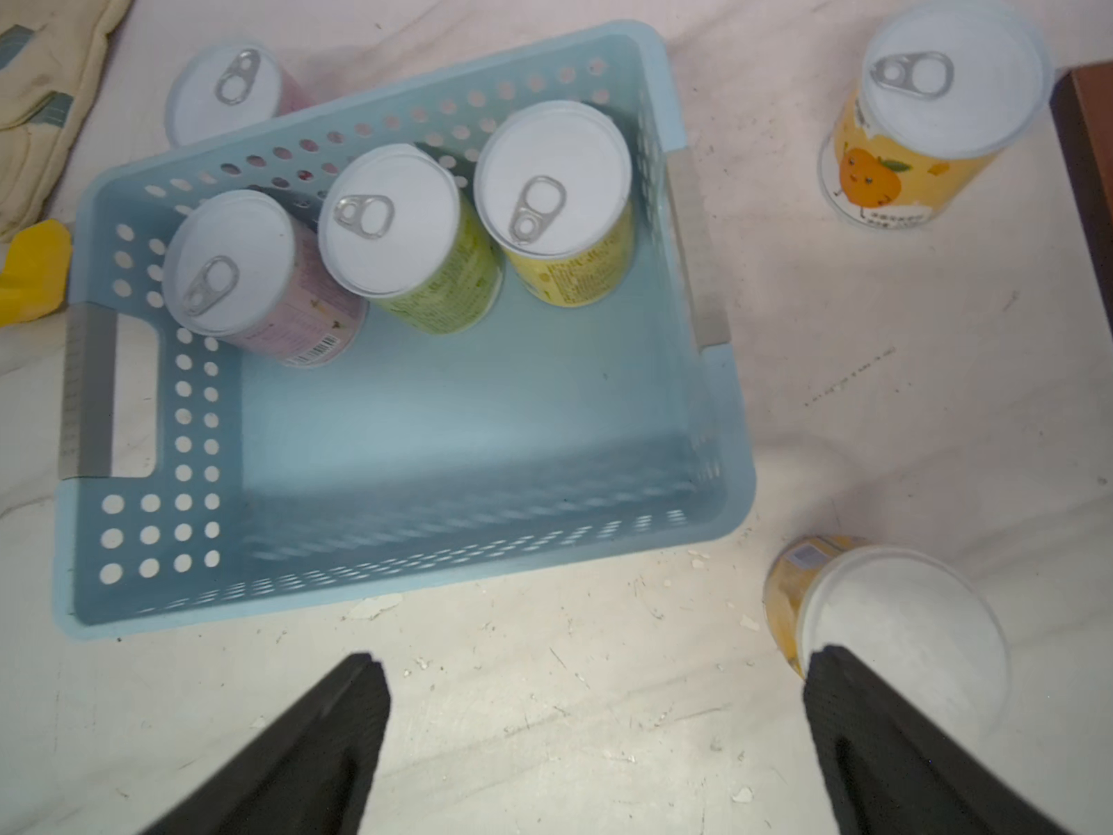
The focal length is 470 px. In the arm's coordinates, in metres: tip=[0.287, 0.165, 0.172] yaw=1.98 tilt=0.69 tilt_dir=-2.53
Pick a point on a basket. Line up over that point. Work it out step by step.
Basket: at (540, 439)
Going straight down, the gripper lands at: (642, 578)
Gap right in the image ≈ -0.056 m
Gap up in the image ≈ 0.069 m
Image right, in the arm's axes = (cos(yaw), sin(yaw)) = (cos(1.98), sin(1.98)) = (-0.398, 0.917)
Image up, in the arm's axes = (-sin(yaw), cos(yaw)) = (-0.917, -0.398)
Move = gap right × image right + gap up × image up = -0.056 × (-0.398, 0.917) + 0.069 × (-0.917, -0.398) = (-0.041, -0.079) m
New position = tip + move = (0.287, 0.165) + (-0.041, -0.079) = (0.246, 0.086) m
Distance to move = √((-0.041)² + (-0.079)²) = 0.089 m
Lined up already (within 0.02 m)? 0.089 ≥ 0.02, so no
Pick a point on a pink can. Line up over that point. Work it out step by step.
Pink can: at (253, 291)
Going straight down, the gripper lands at: (642, 578)
Gap right in the image ≈ -0.190 m
Gap up in the image ≈ 0.132 m
Image right, in the arm's axes = (cos(yaw), sin(yaw)) = (cos(1.98), sin(1.98)) = (-0.398, 0.917)
Image up, in the arm's axes = (-sin(yaw), cos(yaw)) = (-0.917, -0.398)
Move = gap right × image right + gap up × image up = -0.190 × (-0.398, 0.917) + 0.132 × (-0.917, -0.398) = (-0.045, -0.227) m
New position = tip + move = (0.287, 0.165) + (-0.045, -0.227) = (0.242, -0.062) m
Distance to move = √((-0.045)² + (-0.227)²) = 0.231 m
Lined up already (within 0.02 m)? 0.231 ≥ 0.02, so no
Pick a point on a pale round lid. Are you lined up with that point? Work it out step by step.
Pale round lid: at (387, 227)
Going straight down, the gripper lands at: (642, 578)
Gap right in the image ≈ -0.119 m
Gap up in the image ≈ 0.158 m
Image right, in the arm's axes = (cos(yaw), sin(yaw)) = (cos(1.98), sin(1.98)) = (-0.398, 0.917)
Image up, in the arm's axes = (-sin(yaw), cos(yaw)) = (-0.917, -0.398)
Move = gap right × image right + gap up × image up = -0.119 × (-0.398, 0.917) + 0.158 × (-0.917, -0.398) = (-0.098, -0.172) m
New position = tip + move = (0.287, 0.165) + (-0.098, -0.172) = (0.189, -0.007) m
Distance to move = √((-0.098)² + (-0.172)²) = 0.198 m
Lined up (within 0.02 m)? 0.198 ≥ 0.02, so no
